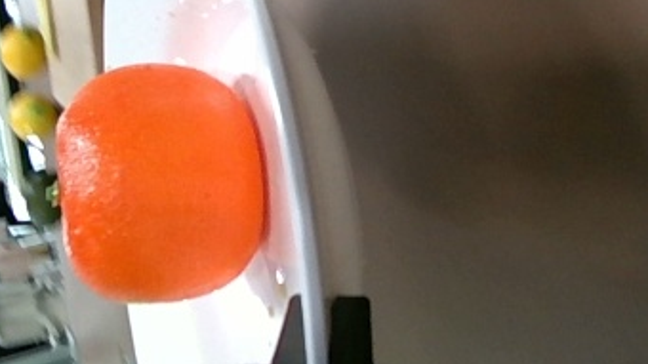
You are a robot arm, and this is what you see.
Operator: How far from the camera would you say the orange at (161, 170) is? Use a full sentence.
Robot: The orange at (161, 170) sits 7.7 in from the camera.
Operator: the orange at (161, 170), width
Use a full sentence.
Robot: A grasp on the orange at (161, 170) requires a jaw opening of about 2.2 in.
